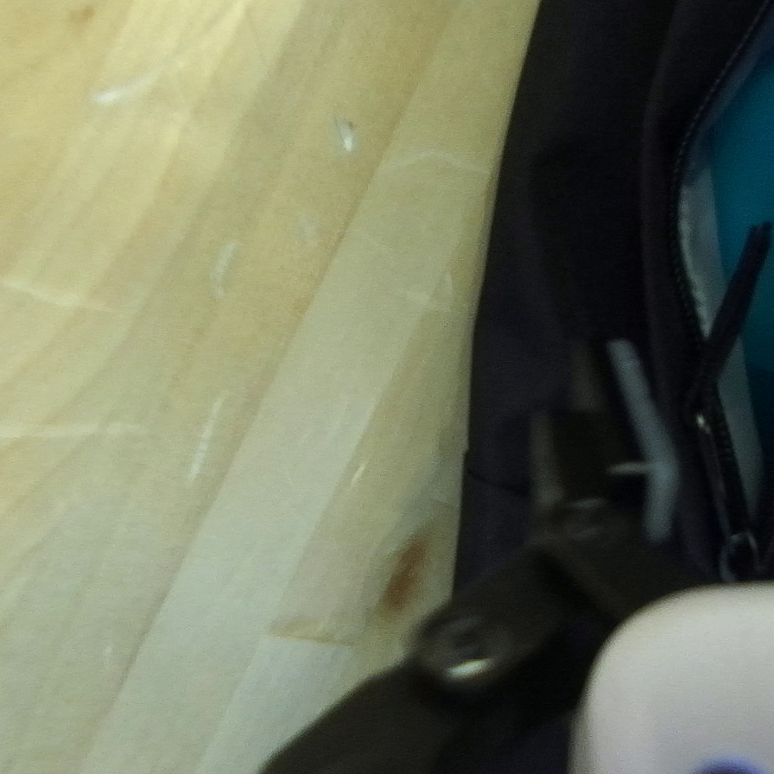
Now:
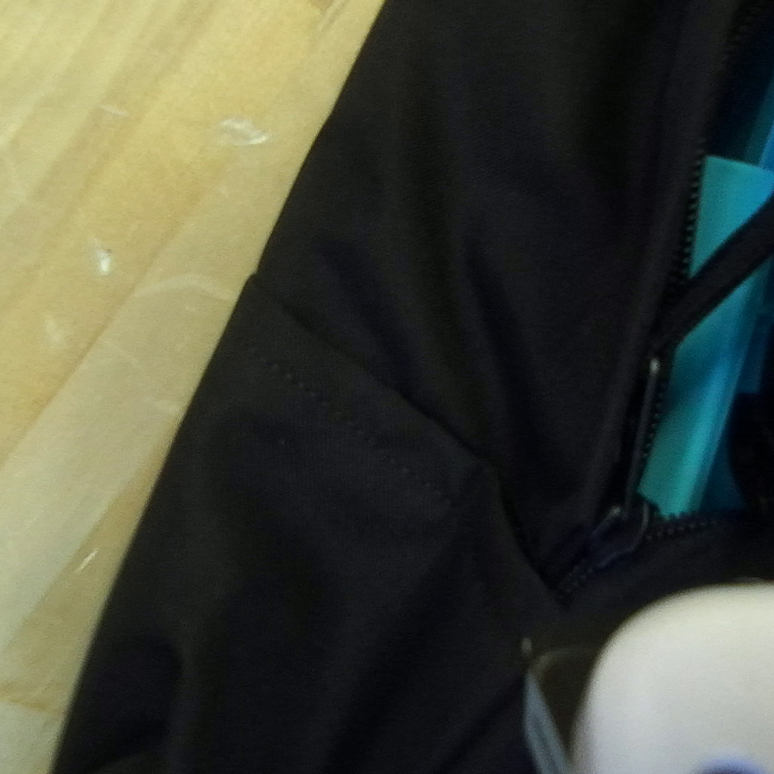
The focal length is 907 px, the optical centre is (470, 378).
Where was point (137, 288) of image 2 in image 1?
[380, 166]
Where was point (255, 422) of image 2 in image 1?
[540, 289]
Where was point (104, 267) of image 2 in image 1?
[347, 144]
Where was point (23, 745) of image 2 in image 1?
[314, 681]
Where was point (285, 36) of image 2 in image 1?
out of view
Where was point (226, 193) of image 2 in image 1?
[455, 45]
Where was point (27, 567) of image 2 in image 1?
[302, 492]
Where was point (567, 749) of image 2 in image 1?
on the gripper
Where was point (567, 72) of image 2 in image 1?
out of view
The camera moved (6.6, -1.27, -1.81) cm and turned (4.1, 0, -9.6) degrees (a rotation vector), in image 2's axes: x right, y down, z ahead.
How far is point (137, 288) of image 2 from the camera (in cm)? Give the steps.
Same point in image 1: (380, 166)
Lens distortion: small
With the camera's turn undone = (380, 166) rotated by (-4.1, 0, 9.6) degrees = (412, 221)
Disparity in x = 412 − 137 = 275 px
Pixels from centre = 412 − 470 = -58 px
Depth = (focal length × move right − pixels from centre × move ahead) / disparity = (907 × 6.6 − (-58) × (-1.81)) / 275 = (5986.2 − 104.98) / 275 = 5881.22 / 275 = 21.4 cm
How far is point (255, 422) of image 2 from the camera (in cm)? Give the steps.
Same point in image 1: (540, 289)
Lens distortion: small
With the camera's turn undone = (540, 289) rotated by (-4.1, 0, 9.6) degrees = (548, 367)
Disparity in x = 548 − 255 = 293 px
Pixels from centre = 548 − 470 = 78 px
Depth = (focal length × move right − pixels from centre × move ahead) / disparity = (907 × 6.6 − 78 × (-1.81)) / 293 = (5986.2 − (-141.18)) / 293 = 6127.38 / 293 = 20.9 cm
